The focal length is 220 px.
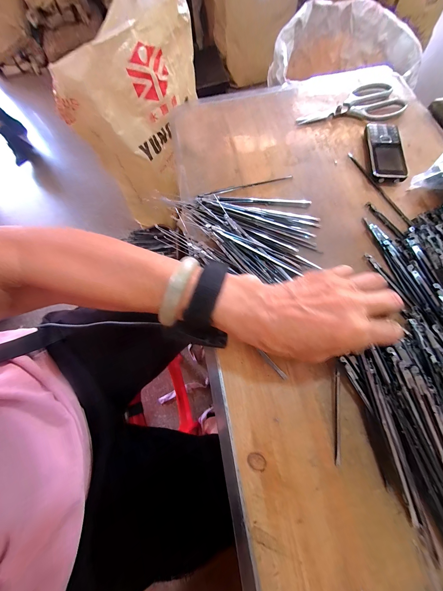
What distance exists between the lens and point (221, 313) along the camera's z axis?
18.3cm

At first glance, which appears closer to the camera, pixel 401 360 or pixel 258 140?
pixel 401 360

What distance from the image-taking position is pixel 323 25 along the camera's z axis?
0.62m

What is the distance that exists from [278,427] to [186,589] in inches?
17.59

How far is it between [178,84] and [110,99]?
0.704 feet

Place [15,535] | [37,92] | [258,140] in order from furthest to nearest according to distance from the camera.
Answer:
1. [37,92]
2. [258,140]
3. [15,535]

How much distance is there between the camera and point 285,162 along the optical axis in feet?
1.26

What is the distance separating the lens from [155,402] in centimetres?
82.1

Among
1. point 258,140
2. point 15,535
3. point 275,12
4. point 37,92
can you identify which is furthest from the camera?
point 37,92

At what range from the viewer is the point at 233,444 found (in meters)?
0.24

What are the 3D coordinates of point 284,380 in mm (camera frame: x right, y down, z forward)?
(77, 104, 265)

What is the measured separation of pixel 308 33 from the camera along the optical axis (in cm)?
62.9

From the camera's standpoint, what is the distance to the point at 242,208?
13.47 inches

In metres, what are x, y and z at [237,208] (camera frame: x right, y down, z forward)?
(0.025, -0.137, 0.341)

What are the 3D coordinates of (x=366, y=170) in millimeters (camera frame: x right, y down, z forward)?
(245, -212, 365)

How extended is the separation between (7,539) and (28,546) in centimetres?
2.0

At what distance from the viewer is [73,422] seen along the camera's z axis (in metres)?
0.27

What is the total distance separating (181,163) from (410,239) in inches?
15.41

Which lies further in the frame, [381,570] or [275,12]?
[275,12]

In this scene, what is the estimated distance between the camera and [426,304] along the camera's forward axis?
0.905ft

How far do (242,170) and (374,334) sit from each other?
0.34 metres

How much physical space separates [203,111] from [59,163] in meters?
1.40

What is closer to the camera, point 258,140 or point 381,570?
point 381,570
